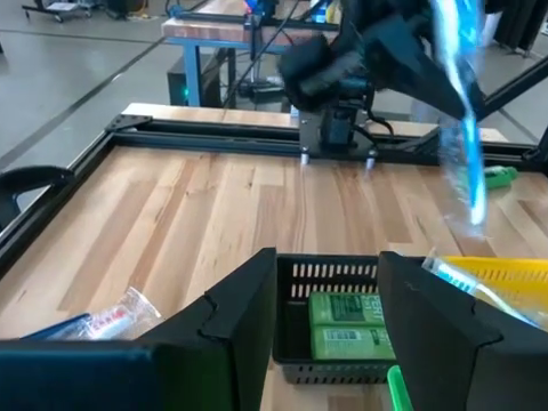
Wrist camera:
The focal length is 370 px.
[request] Can you estimate how far the spot at pixel (347, 283) is from the wrapper at (465, 137)? Round it. Use a full sentence.
[reply] The distance separating the wrapper at (465, 137) and the spot at pixel (347, 283) is roughly 19 cm.
[request] Can you estimate how far the spot at pixel (207, 111) is from the spot at pixel (93, 113)? Round it. Use a full sentence.
[reply] The distance separating the spot at pixel (93, 113) and the spot at pixel (207, 111) is roughly 246 cm.
[request] Can you estimate how far the spot at pixel (115, 27) is from the spot at pixel (315, 330)? Round it. Use a full sentence.
[reply] The distance separating the spot at pixel (315, 330) and the spot at pixel (115, 27) is roughly 568 cm.
[request] Can you estimate how far the spot at pixel (281, 21) is from the spot at pixel (299, 319)? Round it. Use a full sentence.
[reply] The distance separating the spot at pixel (299, 319) and the spot at pixel (281, 21) is roughly 153 cm.
[request] i need the depth for the spot at pixel (299, 319)
Round it. Use a full sentence.
[reply] The range from the camera to the spot at pixel (299, 319) is 35 cm.
[request] What is the depth value of the wrapper at (465, 137)? Round it. Use a full sentence.
[reply] From where the picture was taken, the wrapper at (465, 137) is about 22 cm away.
[request] How do the spot at pixel (281, 21) and the spot at pixel (93, 113) compare, which is closer to the camera? Use a full sentence.
[reply] Looking at the spot at pixel (281, 21) and the spot at pixel (93, 113), the camera sits closer to the spot at pixel (281, 21).
